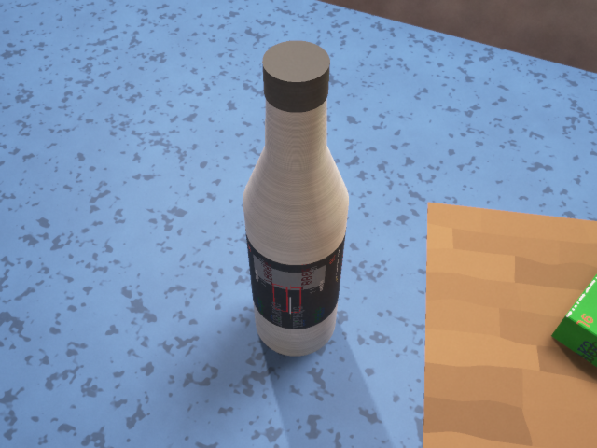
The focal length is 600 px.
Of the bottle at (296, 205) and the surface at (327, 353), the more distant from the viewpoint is the surface at (327, 353).
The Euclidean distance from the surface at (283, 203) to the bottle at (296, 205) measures 0.7 centimeters.
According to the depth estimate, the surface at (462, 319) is 44.5 centimeters from the camera.
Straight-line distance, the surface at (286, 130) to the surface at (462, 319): 24.0 centimeters.
